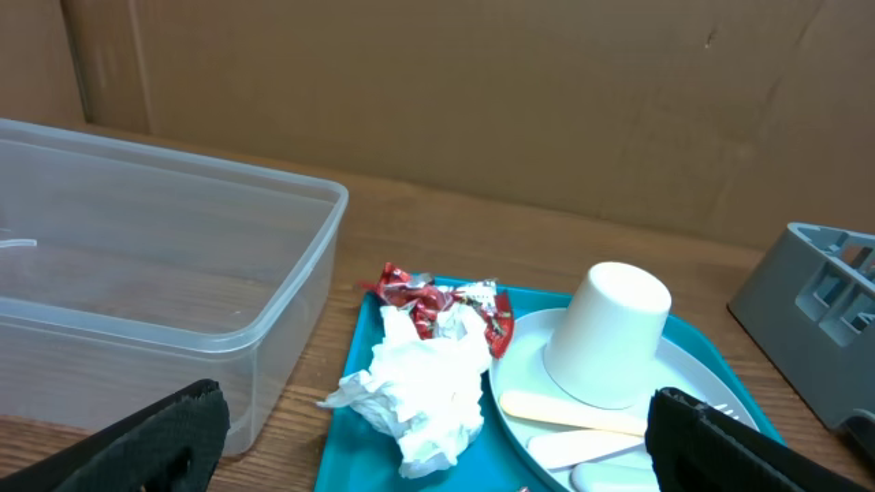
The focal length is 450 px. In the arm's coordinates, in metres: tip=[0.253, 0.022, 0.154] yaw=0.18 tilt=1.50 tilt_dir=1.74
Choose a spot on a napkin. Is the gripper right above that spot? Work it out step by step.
Napkin: pixel (414, 394)
Where the gripper would land: below the image
Error right in the image: about 0.009 m
Error up in the image: about 0.104 m
Image right, in the arm's axes = (cos(yaw), sin(yaw)) = (cos(0.18), sin(0.18)) = (0.984, 0.179)
Image up, in the arm's axes = (-sin(yaw), cos(yaw)) = (-0.179, 0.984)
Move = error right * image right + error up * image up = 0.009 * (0.984, 0.179) + 0.104 * (-0.179, 0.984) = (-0.010, 0.104) m
Goal = tip + move = (0.253, 0.022) + (-0.010, 0.104) = (0.243, 0.126) m
Length of the move = sqrt((-0.010)^2 + 0.104^2) = 0.104 m
Lined up (within 0.02 m)? 0.104 >= 0.02, so no
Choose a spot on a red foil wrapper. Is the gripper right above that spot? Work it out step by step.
Red foil wrapper: pixel (408, 291)
Where the gripper would land: below the image
Error right in the image: about 0.000 m
Error up in the image: about 0.216 m
Image right, in the arm's axes = (cos(yaw), sin(yaw)) = (cos(0.18), sin(0.18)) = (0.984, 0.179)
Image up, in the arm's axes = (-sin(yaw), cos(yaw)) = (-0.179, 0.984)
Move = error right * image right + error up * image up = 0.000 * (0.984, 0.179) + 0.216 * (-0.179, 0.984) = (-0.039, 0.213) m
Goal = tip + move = (0.253, 0.022) + (-0.039, 0.213) = (0.214, 0.235) m
Length of the move = sqrt((-0.039)^2 + 0.213^2) = 0.217 m
Lined up (within 0.02 m)? 0.217 >= 0.02, so no
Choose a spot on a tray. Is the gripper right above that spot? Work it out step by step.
Tray: pixel (360, 455)
Where the gripper would land: below the image
Error right in the image: about -0.016 m
Error up in the image: about 0.095 m
Image right, in the arm's axes = (cos(yaw), sin(yaw)) = (cos(0.18), sin(0.18)) = (0.984, 0.179)
Image up, in the arm's axes = (-sin(yaw), cos(yaw)) = (-0.179, 0.984)
Move = error right * image right + error up * image up = -0.016 * (0.984, 0.179) + 0.095 * (-0.179, 0.984) = (-0.033, 0.091) m
Goal = tip + move = (0.253, 0.022) + (-0.033, 0.091) = (0.220, 0.113) m
Length of the move = sqrt((-0.033)^2 + 0.091^2) = 0.097 m
Lined up (within 0.02 m)? 0.097 >= 0.02, so no
